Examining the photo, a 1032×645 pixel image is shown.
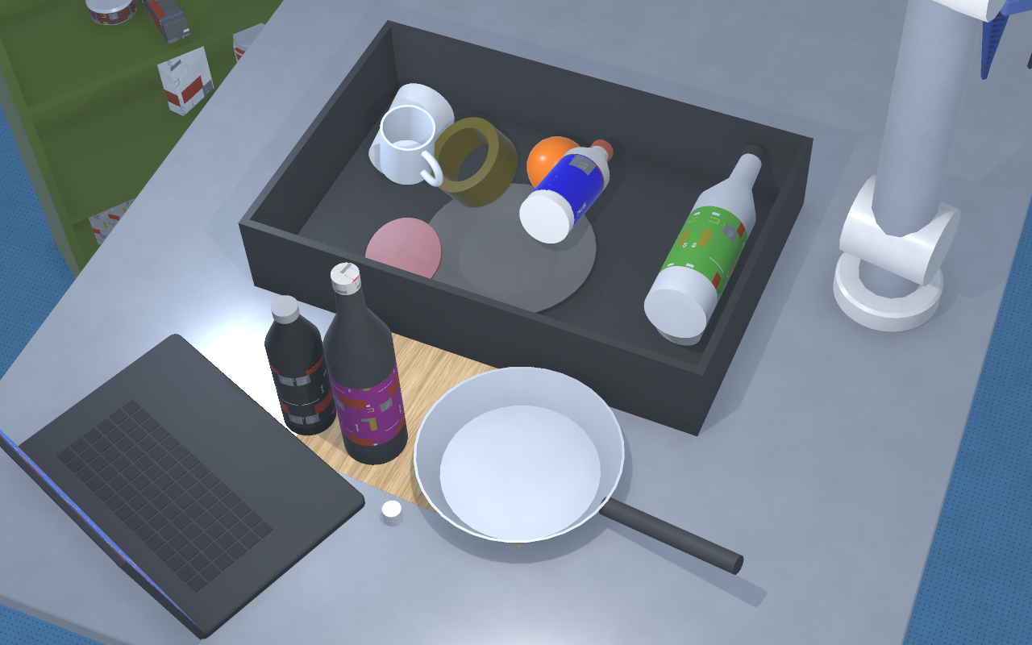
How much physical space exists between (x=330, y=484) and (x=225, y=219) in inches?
18.11

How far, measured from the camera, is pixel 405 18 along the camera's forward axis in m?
2.355

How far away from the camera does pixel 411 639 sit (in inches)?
67.95

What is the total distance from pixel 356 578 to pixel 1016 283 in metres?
1.799

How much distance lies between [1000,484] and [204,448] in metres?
1.556

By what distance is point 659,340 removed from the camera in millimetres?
1962

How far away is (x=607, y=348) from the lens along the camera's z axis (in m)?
1.821

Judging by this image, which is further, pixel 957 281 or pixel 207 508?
pixel 957 281

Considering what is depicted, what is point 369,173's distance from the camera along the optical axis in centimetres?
215.7

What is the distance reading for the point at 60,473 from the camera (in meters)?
1.863

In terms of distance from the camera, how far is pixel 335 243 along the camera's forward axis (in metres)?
2.082

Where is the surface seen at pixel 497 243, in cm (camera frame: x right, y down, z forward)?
(-2.4, -10.2, 206.6)

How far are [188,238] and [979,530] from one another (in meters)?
1.481

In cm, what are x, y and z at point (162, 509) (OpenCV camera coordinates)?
(-40.3, 21.4, 182.7)

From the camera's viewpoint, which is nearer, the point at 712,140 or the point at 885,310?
the point at 885,310

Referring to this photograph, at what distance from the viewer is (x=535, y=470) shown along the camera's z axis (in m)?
1.850

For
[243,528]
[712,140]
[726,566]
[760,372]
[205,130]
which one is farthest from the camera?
[205,130]

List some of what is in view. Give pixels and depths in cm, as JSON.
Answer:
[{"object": "plate", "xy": [510, 254], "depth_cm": 205.3}, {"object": "coaster", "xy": [407, 247], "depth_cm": 202.9}]
